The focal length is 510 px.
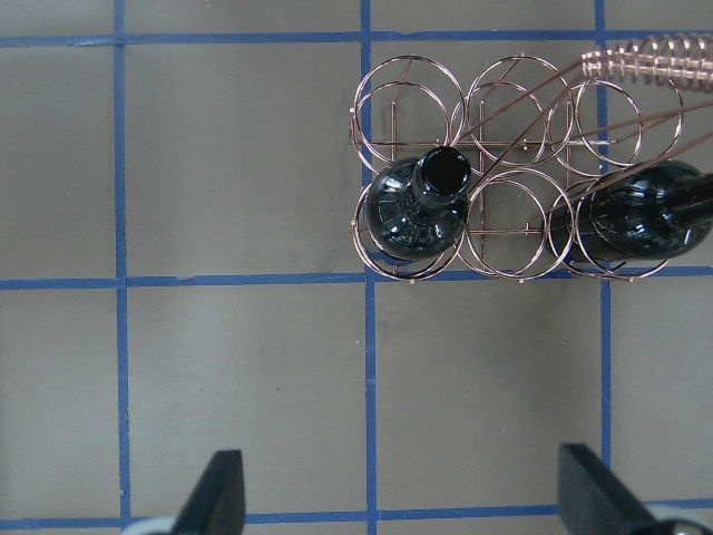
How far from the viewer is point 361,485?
1.689 feet

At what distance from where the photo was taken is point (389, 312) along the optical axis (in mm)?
513

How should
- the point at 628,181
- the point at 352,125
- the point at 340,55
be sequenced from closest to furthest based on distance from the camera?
1. the point at 628,181
2. the point at 352,125
3. the point at 340,55

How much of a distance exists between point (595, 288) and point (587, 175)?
0.371 ft

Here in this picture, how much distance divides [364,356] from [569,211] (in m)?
0.235

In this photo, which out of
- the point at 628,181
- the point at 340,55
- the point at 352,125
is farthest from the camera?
the point at 340,55

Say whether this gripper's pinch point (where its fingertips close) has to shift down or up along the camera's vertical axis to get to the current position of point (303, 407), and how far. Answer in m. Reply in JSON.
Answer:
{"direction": "down", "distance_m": 0.082}

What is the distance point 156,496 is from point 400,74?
0.485 m

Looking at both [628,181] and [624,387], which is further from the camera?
[624,387]

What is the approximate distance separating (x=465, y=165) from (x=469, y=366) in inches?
11.92

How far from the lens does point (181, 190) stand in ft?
1.660

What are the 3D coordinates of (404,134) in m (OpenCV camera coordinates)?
(0.042, -0.129, 0.512)

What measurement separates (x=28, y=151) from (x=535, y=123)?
49.5cm

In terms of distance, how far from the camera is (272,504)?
51.3 centimetres

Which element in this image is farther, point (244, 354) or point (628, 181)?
point (244, 354)

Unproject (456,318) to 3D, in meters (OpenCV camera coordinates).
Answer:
(0.093, 0.054, 0.515)

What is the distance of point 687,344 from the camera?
1.711 ft

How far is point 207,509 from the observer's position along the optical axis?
0.370ft

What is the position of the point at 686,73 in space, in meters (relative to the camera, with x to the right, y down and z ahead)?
(0.121, -0.072, 0.191)

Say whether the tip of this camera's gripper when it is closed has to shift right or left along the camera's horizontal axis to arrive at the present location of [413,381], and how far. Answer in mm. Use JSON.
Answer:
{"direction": "right", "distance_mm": 40}

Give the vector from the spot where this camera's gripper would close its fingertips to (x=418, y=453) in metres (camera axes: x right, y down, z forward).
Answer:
(0.044, 0.129, 0.356)

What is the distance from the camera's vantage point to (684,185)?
0.324 metres

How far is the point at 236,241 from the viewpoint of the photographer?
1.668ft

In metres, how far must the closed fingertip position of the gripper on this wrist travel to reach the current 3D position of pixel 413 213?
0.193

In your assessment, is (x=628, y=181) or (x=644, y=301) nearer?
(x=628, y=181)

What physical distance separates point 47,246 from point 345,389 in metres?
0.325

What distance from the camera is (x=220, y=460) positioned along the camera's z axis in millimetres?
135
